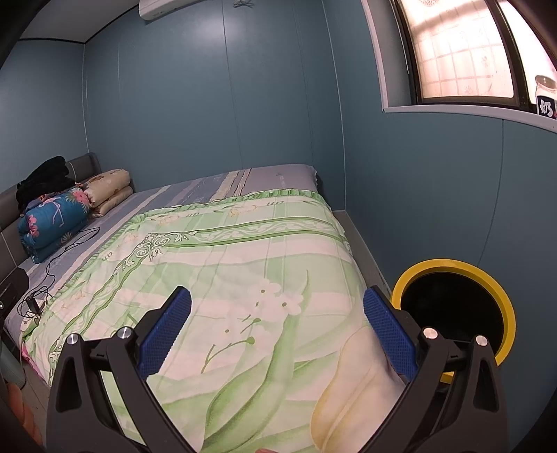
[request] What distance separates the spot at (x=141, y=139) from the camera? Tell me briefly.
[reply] 1.6 meters.
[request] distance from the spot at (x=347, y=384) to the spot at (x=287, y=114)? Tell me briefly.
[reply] Approximately 1.7 meters.
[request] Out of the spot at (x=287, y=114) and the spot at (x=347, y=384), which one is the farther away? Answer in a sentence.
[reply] The spot at (x=287, y=114) is the farther one.
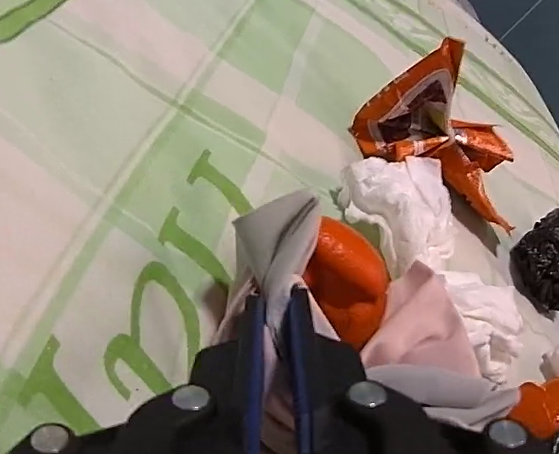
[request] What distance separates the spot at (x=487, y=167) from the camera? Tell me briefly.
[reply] 0.3 meters.
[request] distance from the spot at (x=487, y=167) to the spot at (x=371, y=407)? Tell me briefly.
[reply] Approximately 0.3 meters.
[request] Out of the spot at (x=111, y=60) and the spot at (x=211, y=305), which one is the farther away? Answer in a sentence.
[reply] The spot at (x=111, y=60) is the farther one.
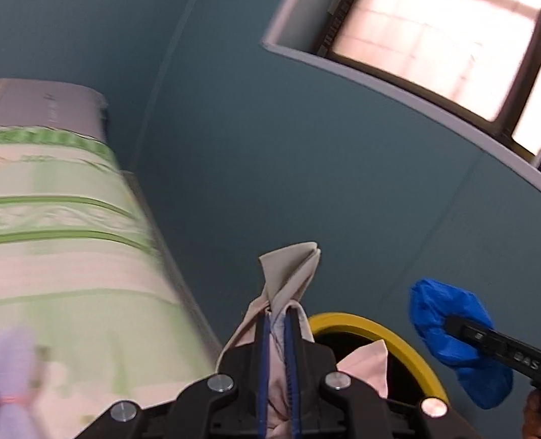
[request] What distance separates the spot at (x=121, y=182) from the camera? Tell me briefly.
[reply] 0.6 meters.
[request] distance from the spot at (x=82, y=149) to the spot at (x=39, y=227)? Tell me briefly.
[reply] Approximately 0.3 meters.
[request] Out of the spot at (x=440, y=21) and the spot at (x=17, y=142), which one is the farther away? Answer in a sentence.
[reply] The spot at (x=440, y=21) is the farther one.
